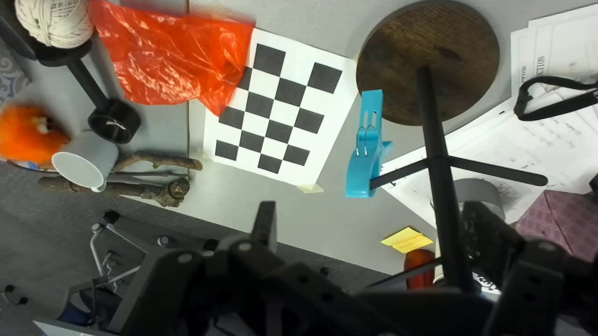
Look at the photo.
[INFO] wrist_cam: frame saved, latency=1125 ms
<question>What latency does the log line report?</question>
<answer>1125 ms</answer>
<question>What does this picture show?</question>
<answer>A cluttered grey tabletop seen from above, with a checkerboard sheet, a clip on a dark stand with a round wooden base, an orange plastic bag, a mug, sticks and a ball of string, with dark gripper parts in the foreground.</answer>
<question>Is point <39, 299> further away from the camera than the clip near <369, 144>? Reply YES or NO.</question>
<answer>YES</answer>
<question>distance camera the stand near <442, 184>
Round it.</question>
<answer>29 centimeters</answer>
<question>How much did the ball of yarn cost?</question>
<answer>Can't tell from the photo.</answer>
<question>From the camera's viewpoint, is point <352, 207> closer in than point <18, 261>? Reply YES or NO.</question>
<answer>YES</answer>
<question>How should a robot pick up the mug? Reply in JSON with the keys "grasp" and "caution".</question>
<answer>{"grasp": "close gently on the rim or the handle", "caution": "avoid squeezing hard and keep clear of the sticks beside it"}</answer>
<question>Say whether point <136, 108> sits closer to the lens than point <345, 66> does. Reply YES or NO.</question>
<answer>NO</answer>
